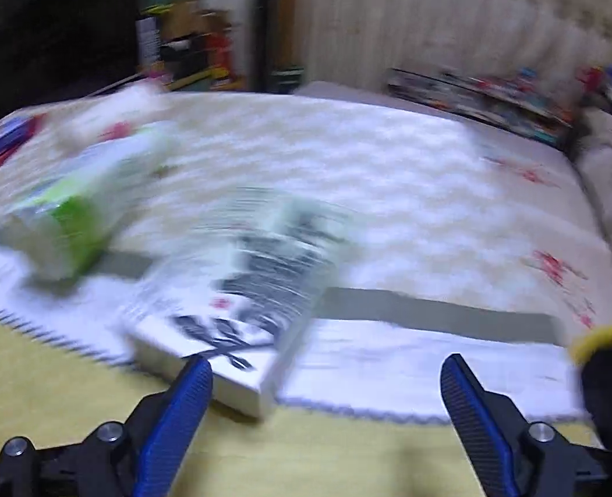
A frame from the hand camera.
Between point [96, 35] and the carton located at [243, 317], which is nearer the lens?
It's the carton located at [243, 317].

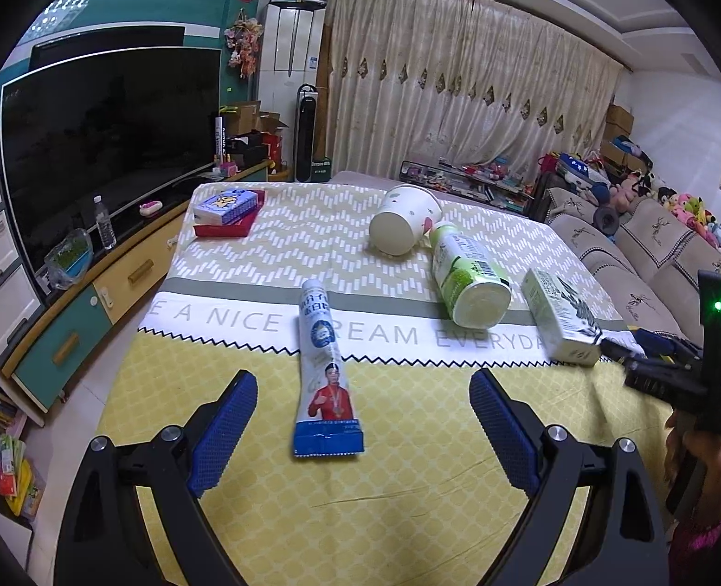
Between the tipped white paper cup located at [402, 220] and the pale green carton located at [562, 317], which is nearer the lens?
It's the pale green carton.

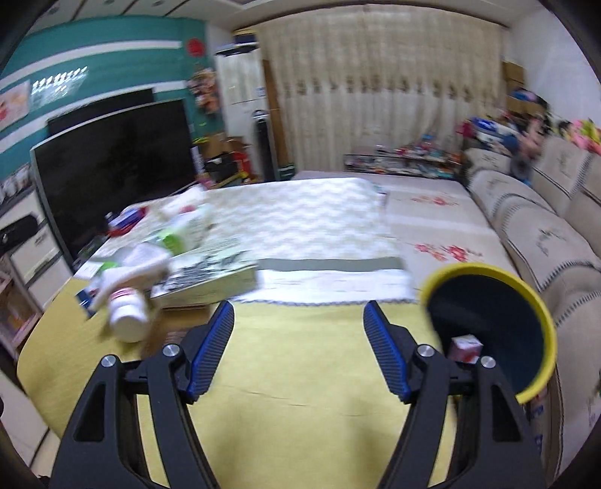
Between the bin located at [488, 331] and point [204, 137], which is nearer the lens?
It's the bin located at [488, 331].

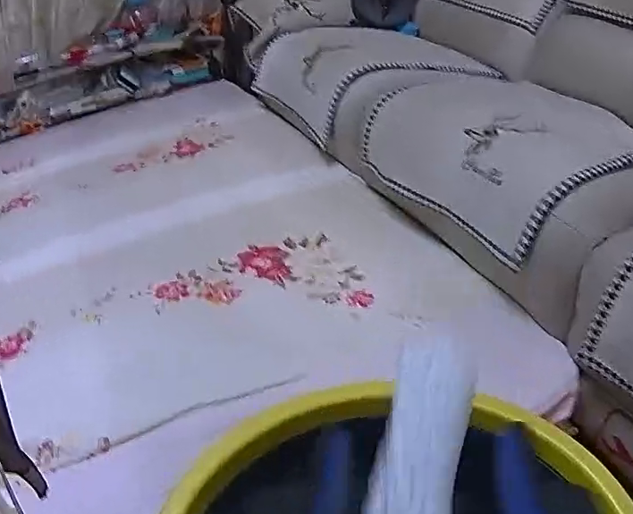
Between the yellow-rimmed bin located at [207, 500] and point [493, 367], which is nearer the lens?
It's the yellow-rimmed bin located at [207, 500].

